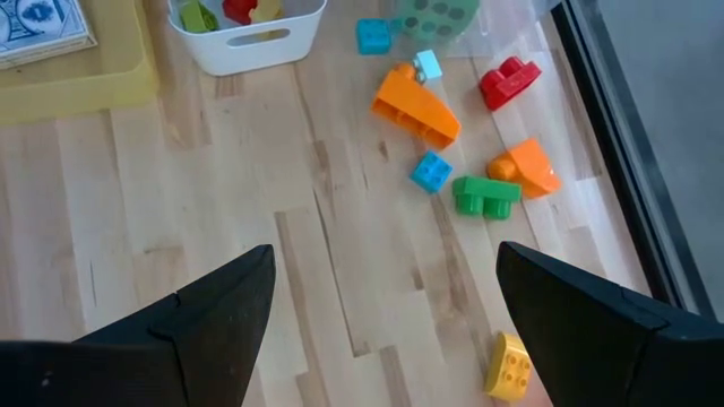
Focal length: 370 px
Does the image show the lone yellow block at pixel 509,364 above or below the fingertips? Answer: The lone yellow block at pixel 509,364 appears below the fingertips in the image.
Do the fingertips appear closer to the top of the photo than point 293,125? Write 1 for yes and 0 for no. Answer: 0.
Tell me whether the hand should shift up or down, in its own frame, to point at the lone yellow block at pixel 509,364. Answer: Shift down.
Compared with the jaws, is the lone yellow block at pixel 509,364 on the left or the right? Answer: The answer is right.
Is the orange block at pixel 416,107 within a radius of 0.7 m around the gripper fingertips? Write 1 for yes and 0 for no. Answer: 1
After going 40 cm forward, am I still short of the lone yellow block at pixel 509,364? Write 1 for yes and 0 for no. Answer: 0
